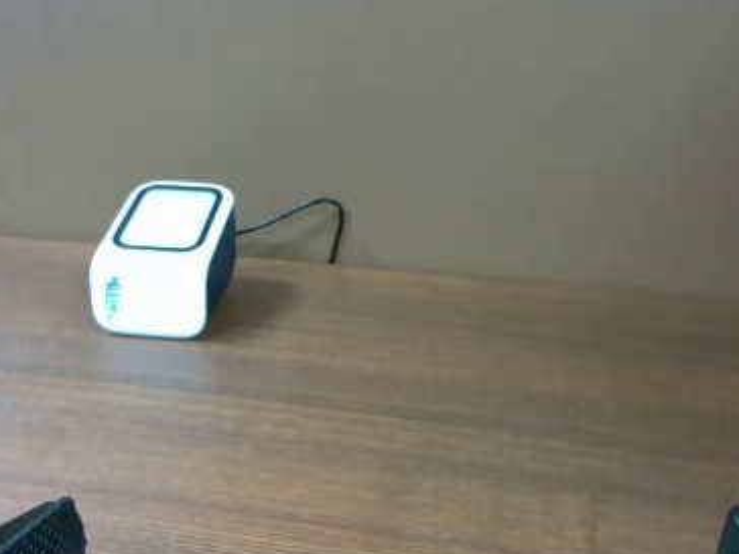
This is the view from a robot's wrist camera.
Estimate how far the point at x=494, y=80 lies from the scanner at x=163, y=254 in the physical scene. Close to 0.303 m.
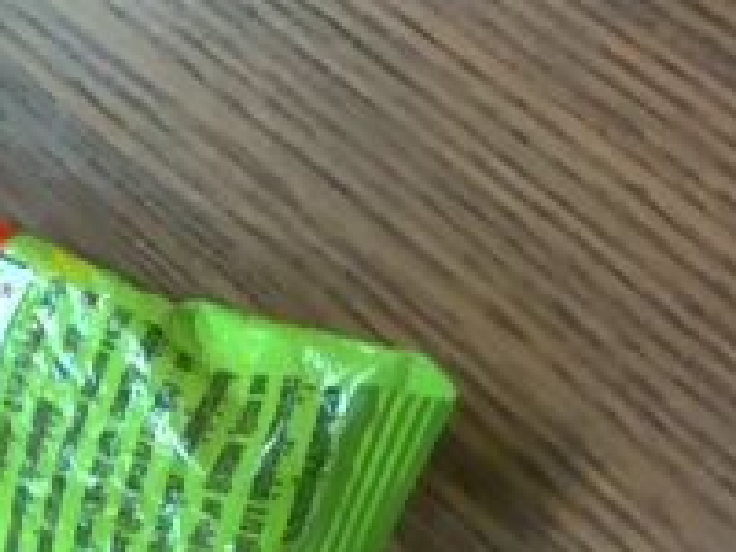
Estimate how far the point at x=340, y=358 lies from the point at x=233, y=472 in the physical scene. Close to 0.018 m.
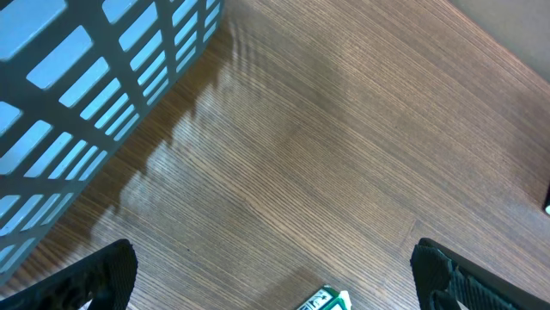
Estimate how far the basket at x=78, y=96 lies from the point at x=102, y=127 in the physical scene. Close to 0.048 m.
